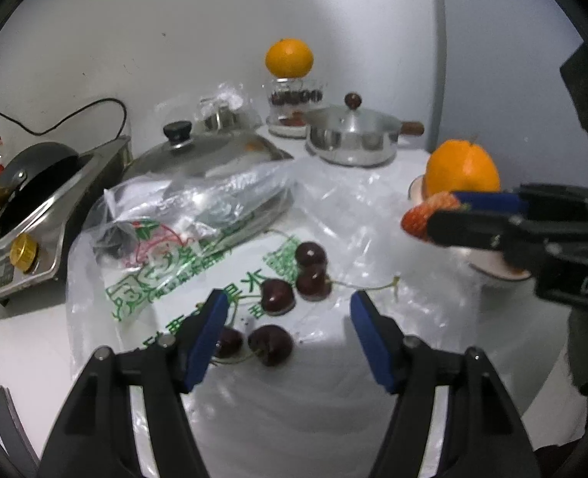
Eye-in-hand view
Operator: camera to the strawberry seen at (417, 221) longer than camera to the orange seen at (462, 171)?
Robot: No
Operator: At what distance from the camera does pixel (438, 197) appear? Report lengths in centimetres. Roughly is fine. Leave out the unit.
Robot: 11
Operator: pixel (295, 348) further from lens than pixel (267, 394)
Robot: Yes
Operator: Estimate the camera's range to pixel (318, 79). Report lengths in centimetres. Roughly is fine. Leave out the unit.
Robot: 52
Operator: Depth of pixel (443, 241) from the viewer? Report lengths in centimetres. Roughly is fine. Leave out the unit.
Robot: 10
